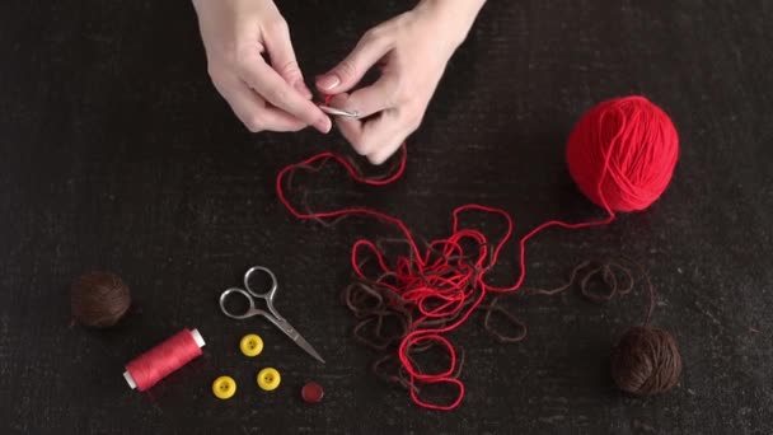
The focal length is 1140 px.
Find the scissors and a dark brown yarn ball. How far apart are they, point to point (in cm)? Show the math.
Scissors: at (266, 313), depth ≈ 91.8 cm
Dark brown yarn ball: at (646, 361), depth ≈ 87.9 cm
Difference in the image plane ≈ 29.9 cm
Depth difference = 91.8 − 87.9 = 3.9 cm
Straight-line distance = √(difference in the image plane² + depth difference²) = √(29.9² + 3.9²) = 30.2 cm
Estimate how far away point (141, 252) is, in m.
0.94
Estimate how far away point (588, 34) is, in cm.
105.5
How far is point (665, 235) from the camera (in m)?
0.96
